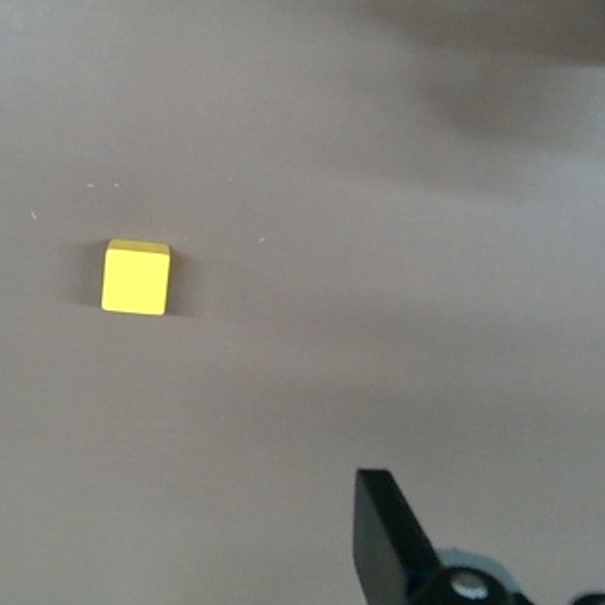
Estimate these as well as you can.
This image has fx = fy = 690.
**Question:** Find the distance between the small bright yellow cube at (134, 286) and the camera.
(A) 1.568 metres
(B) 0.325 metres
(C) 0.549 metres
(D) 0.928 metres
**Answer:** (C)

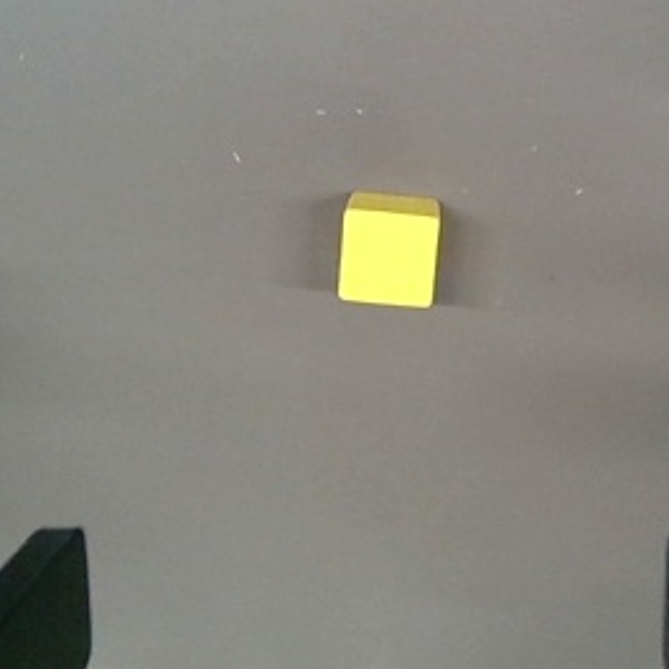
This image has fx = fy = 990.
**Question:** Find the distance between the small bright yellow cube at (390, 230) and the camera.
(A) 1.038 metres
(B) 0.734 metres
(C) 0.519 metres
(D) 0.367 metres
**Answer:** (C)

